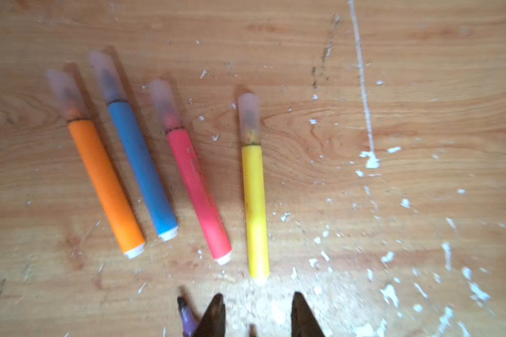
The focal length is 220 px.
Query: Measuring the blue marker pen seen at (121, 113)'s sideways offset from the gripper along the camera's right-to-left axis, is it positive or negative?
1. negative
2. positive
Result: 2. positive
Query: From the camera's view, a person staring at the yellow marker pen seen at (247, 101) hears 'look at the pink marker pen seen at (160, 89)'. Which way do they turn, right or left?
1. left
2. right
Result: 1. left
Query: If the pink marker pen seen at (160, 89) tows the yellow marker pen seen at (247, 101) behind it, which way is the pair heading in the image, left or right?
1. left
2. right
Result: 1. left
Query: Suppose the arm on whichever side of the frame is closer handles the blue marker pen seen at (121, 113). Is that the left-side arm?
1. no
2. yes
Result: 2. yes
